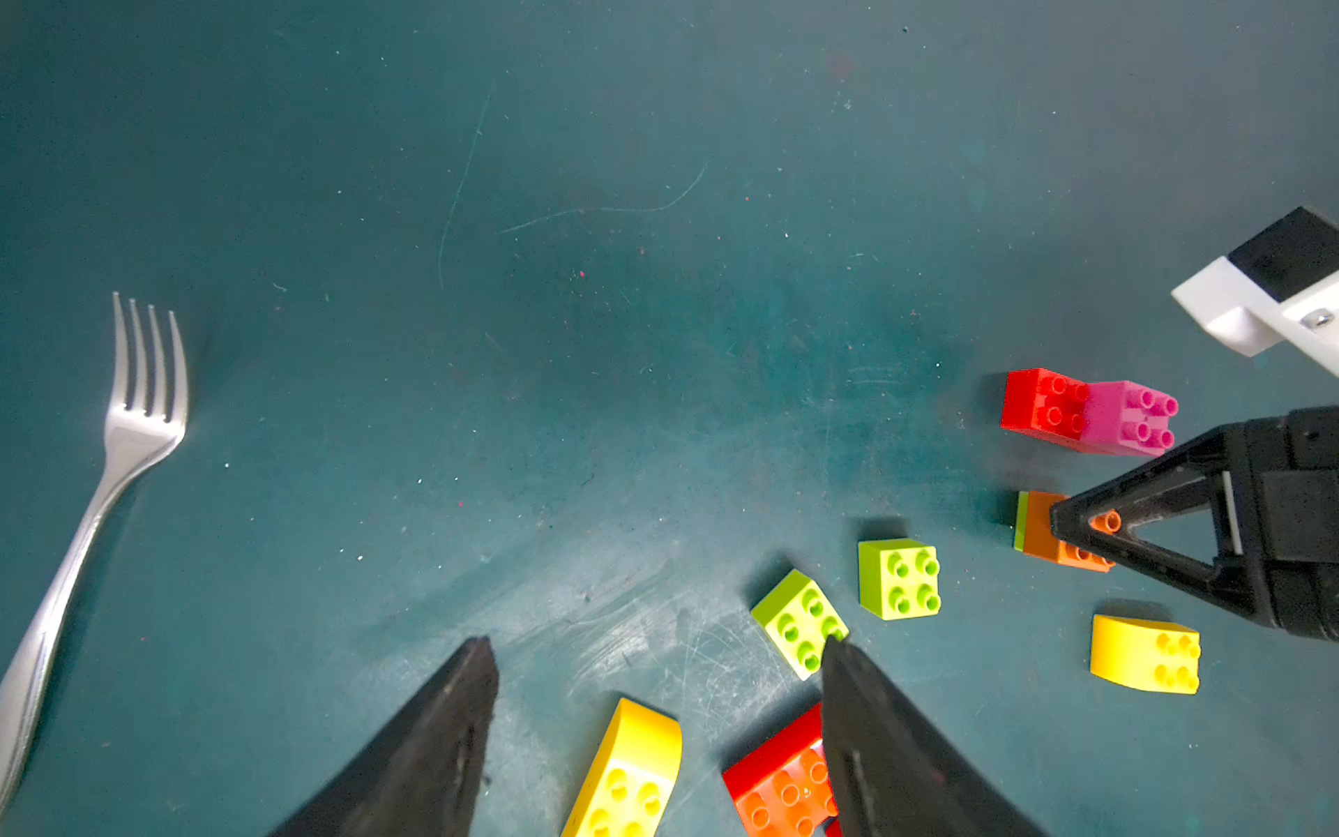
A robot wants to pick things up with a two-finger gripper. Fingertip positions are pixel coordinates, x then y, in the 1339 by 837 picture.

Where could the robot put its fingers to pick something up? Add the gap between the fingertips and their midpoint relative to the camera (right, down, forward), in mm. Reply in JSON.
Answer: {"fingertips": [[891, 521], [896, 628]], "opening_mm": 51, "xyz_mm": [120, 81, 243]}

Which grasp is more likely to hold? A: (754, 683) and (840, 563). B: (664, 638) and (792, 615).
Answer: A

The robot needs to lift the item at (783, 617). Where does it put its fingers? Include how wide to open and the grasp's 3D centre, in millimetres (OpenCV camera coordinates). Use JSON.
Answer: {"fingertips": [[758, 663], [835, 580]], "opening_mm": 54, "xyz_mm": [67, 99, 232]}

